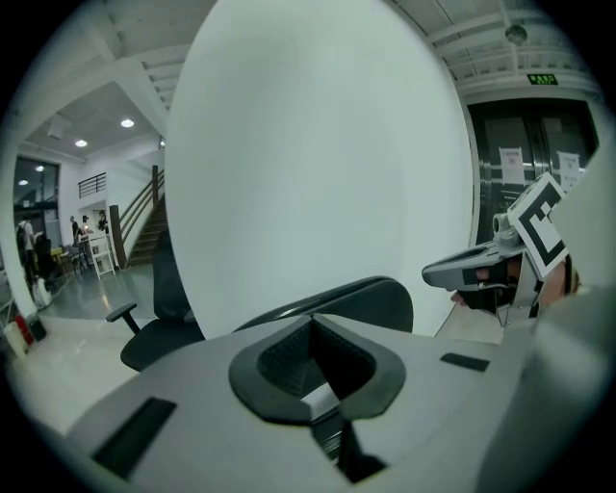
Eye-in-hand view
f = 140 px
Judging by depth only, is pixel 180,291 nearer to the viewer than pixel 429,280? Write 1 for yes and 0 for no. 0
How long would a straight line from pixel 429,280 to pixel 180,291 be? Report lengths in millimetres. Pixel 429,280 and pixel 180,291 are 1290 millimetres apart.
